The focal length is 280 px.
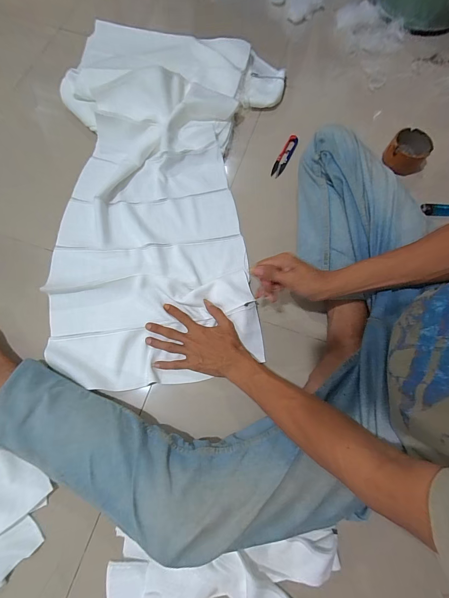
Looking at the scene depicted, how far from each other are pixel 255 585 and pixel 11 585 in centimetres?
36.0

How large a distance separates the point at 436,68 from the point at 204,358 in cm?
102.1

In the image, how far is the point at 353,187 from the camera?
49.1 cm

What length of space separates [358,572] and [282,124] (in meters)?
0.896

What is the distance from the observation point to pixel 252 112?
676 millimetres

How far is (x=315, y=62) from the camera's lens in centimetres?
75.2

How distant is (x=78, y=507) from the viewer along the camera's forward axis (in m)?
0.447

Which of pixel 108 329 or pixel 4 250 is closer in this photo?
pixel 108 329

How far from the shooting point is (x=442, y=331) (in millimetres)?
339

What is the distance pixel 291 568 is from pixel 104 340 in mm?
460

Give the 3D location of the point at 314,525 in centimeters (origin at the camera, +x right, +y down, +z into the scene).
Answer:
(11.5, 29.0, 35.8)

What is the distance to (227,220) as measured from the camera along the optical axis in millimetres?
588

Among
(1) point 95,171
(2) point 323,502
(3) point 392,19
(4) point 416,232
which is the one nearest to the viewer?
(2) point 323,502

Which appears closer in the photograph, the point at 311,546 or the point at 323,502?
the point at 323,502

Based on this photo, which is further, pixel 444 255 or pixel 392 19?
pixel 392 19

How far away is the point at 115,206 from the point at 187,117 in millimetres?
250

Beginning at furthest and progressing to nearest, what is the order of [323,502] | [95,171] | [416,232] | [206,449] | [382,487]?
1. [95,171]
2. [416,232]
3. [206,449]
4. [323,502]
5. [382,487]

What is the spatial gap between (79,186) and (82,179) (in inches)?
0.85

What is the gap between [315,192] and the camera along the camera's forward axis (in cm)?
53.2

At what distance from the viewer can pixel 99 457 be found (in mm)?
389

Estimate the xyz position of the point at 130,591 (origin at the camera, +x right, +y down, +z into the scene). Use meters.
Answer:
(-0.138, 0.429, 0.410)

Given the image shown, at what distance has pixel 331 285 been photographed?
42.0 cm

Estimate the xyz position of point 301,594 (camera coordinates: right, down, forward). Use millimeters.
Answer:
(111, 428, 404)
